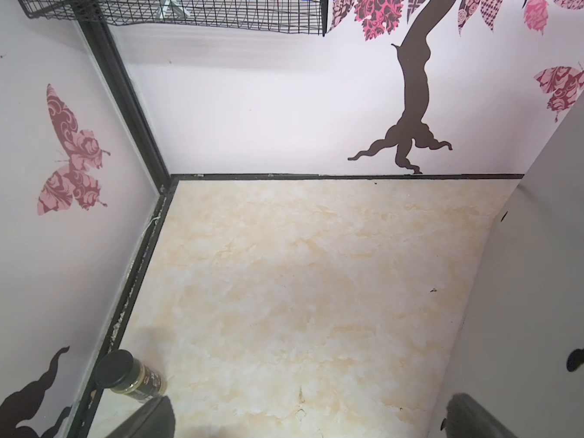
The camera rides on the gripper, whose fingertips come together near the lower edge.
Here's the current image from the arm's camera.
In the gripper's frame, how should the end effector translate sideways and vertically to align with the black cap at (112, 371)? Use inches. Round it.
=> It's 9in left and 7in down.
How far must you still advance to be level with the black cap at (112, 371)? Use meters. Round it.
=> Roughly 0.18m.
